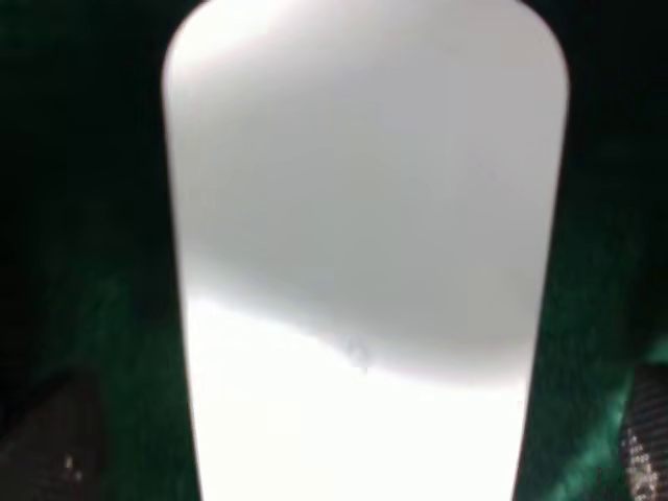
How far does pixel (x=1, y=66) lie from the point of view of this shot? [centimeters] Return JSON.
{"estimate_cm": 11.9}
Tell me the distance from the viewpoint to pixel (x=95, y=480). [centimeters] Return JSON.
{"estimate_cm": 9.0}
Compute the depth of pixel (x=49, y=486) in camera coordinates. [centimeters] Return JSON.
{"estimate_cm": 8.1}
